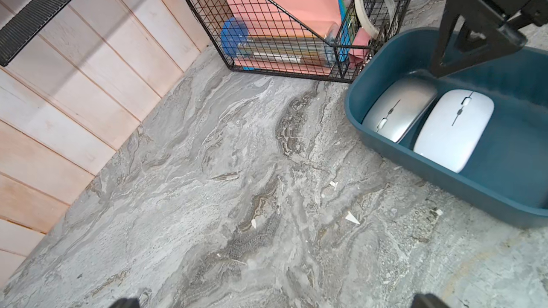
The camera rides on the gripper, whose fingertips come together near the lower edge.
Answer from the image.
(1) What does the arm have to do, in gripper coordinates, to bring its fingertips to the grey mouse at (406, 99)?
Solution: Right: 16.7 centimetres, down: 3.0 centimetres, forward: 28.7 centimetres.
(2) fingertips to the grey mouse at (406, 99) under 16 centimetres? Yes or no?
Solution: No.
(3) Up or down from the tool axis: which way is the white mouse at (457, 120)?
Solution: Down.
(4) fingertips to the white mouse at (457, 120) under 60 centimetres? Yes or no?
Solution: Yes.
